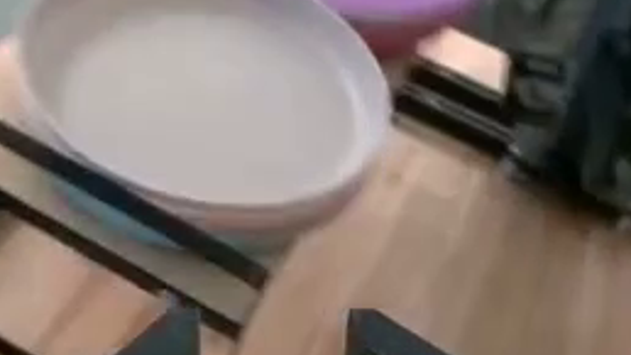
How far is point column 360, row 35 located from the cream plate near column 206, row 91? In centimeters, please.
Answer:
12.0
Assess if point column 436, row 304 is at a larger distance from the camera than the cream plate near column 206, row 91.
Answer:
Yep.
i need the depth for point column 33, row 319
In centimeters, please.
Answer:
47.2
